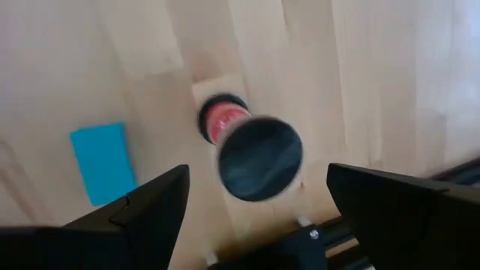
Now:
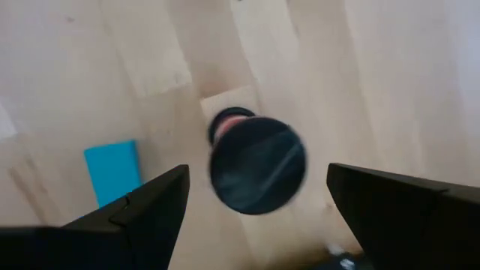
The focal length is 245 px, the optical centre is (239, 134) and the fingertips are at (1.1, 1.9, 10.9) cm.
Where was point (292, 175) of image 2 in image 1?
[289, 168]
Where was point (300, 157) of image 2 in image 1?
[298, 153]
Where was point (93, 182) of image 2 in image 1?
[81, 167]
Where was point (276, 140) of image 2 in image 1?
[279, 138]
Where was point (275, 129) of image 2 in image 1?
[279, 128]
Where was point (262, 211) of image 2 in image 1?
[260, 198]
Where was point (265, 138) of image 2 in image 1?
[270, 136]
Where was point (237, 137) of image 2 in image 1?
[245, 135]
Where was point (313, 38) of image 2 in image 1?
[301, 32]
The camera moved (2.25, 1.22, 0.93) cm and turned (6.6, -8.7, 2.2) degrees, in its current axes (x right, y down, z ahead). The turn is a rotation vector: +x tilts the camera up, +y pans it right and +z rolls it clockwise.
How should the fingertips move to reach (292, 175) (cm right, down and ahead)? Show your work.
Match in image 1: (289, 168)
Lens distortion: small
With the camera's turn undone = (289, 168) rotated by (-6.6, 8.7, -2.2) degrees = (333, 197)
Shift in x = 333 - 292 = 41 px
Pixels from centre = 333 - 239 = 94 px
Depth = (focal length * move right - pixels from centre * move ahead) / shift = (245 * 2.25 - 94 * 0.93) / 41 = (551.25 - 87.42) / 41 = 463.83 / 41 = 11.3 cm
Right of the camera = (x - centre x) * depth / focal length = (292 - 239) * 11.3 / 245 = 2.4 cm
Down from the camera = (y - centre y) * depth / focal length = (175 - 134) * 11.3 / 245 = 1.9 cm
From the fingertips = (right, down, depth) - fingertips = (2.4, 1.9, 11.3) - (1.1, 1.9, 10.9) = (1.3, 0.0, 0.4) cm
Between the fingers? yes
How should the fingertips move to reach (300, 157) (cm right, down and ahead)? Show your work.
Match in image 1: (298, 153)
Lens distortion: small
With the camera's turn undone = (298, 153) rotated by (-6.6, 8.7, -2.2) degrees = (342, 180)
Shift in x = 342 - 300 = 42 px
Pixels from centre = 342 - 239 = 103 px
Depth = (focal length * move right - pixels from centre * move ahead) / shift = (245 * 2.25 - 103 * 0.93) / 42 = (551.25 - 95.79) / 42 = 455.46 / 42 = 10.8 cm
Right of the camera = (x - centre x) * depth / focal length = (300 - 239) * 10.8 / 245 = 2.7 cm
Down from the camera = (y - centre y) * depth / focal length = (157 - 134) * 10.8 / 245 = 1.0 cm
From the fingertips = (right, down, depth) - fingertips = (2.7, 1.0, 10.8) - (1.1, 1.9, 10.9) = (1.6, -0.9, -0.1) cm
Between the fingers? yes
